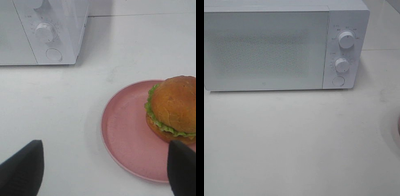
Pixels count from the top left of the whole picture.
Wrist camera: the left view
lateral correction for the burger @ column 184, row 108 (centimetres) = right by 11.8
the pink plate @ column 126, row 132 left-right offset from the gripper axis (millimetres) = right by 43
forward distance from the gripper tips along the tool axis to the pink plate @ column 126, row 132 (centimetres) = 25.5
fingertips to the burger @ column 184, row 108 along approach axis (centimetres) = 19.2
